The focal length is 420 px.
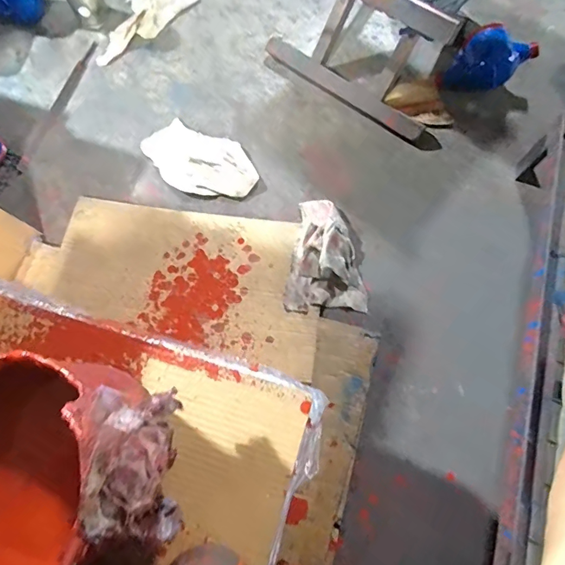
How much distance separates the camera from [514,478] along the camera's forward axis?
1.607ft

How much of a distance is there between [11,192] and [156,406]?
2.143 ft

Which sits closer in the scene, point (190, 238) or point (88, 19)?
point (190, 238)

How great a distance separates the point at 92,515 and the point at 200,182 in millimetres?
583

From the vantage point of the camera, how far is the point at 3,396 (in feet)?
1.232

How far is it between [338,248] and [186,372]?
1.131ft

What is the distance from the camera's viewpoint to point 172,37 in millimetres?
847

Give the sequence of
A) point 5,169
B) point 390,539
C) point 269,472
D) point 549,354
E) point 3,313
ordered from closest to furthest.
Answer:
point 269,472 → point 3,313 → point 549,354 → point 390,539 → point 5,169

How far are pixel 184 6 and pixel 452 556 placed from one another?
3.496 feet

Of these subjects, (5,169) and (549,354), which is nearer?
(549,354)

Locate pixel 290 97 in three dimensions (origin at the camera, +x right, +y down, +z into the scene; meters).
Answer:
(0.016, -0.351, 0.798)

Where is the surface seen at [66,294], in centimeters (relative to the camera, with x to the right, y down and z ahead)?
(-34.4, 1.9, 67.2)

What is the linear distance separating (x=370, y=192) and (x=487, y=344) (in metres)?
0.312

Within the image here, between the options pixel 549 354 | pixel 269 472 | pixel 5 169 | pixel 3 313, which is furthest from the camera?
pixel 5 169

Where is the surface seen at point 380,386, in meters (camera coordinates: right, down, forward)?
(0.150, 0.158, 0.641)

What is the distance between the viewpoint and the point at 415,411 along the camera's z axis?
0.631m

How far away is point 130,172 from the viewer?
0.770m

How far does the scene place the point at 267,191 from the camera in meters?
0.739

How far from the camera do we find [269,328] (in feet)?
2.137

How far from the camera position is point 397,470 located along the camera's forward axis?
0.613 metres

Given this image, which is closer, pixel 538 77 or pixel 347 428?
pixel 347 428

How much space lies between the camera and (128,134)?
78.9 cm

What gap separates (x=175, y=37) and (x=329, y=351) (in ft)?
2.288
